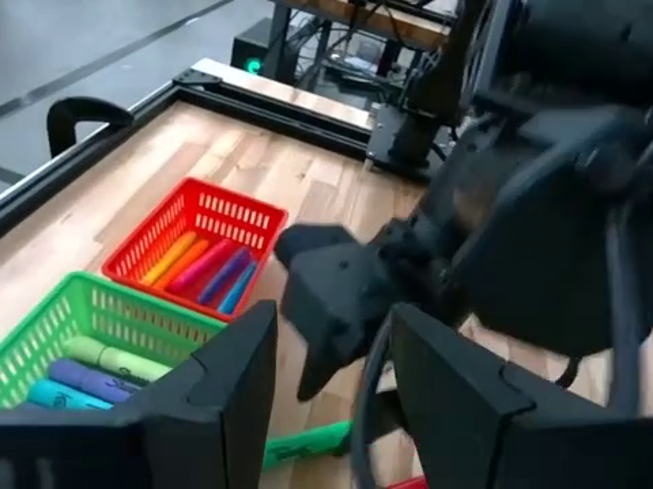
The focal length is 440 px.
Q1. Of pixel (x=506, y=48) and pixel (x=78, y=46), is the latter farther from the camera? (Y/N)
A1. Y

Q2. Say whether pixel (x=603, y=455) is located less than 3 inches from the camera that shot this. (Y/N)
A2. Y

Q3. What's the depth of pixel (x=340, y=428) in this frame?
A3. About 13.1 inches

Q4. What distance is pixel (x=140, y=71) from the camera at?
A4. About 98.3 inches

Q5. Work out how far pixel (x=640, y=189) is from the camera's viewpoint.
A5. About 5.1 inches

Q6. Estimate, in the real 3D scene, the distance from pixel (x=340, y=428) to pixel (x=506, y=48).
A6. About 10.7 inches

